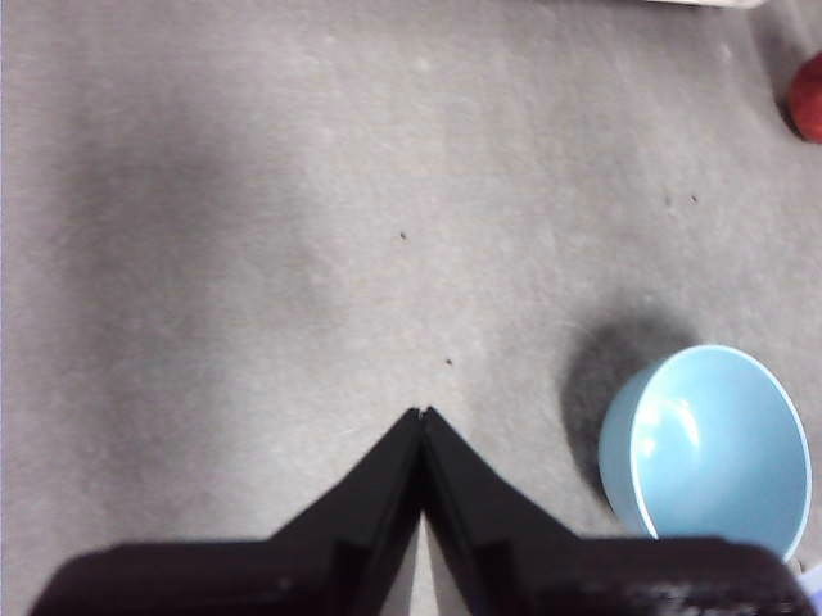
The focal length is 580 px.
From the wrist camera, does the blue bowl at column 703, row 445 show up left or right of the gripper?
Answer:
Right.
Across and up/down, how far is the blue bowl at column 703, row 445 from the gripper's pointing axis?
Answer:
17.1 centimetres to the right, 13.0 centimetres down.
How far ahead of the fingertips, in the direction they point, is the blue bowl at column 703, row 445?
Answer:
18.9 centimetres.
